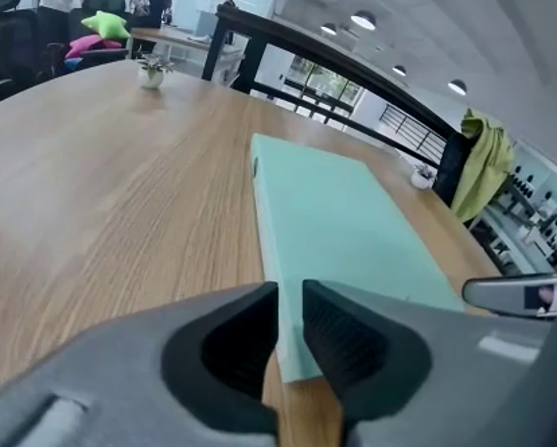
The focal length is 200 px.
Comparing how far the spot at pixel (405, 284) and the spot at pixel (174, 170) are from the camera, the farther is the spot at pixel (174, 170).
Taking depth into account, the spot at pixel (405, 284) and the spot at pixel (245, 269) are 15.1 centimeters apart.
Measured from the camera, the closer of the spot at pixel (245, 269) and the spot at pixel (263, 189) is the spot at pixel (245, 269).
The spot at pixel (310, 190) sits 23.6 centimeters from the camera.
Along the camera's viewing axis, the spot at pixel (182, 240) is 18.3 centimeters out.
The range from the camera to the spot at pixel (323, 189) is 24.8 centimeters.
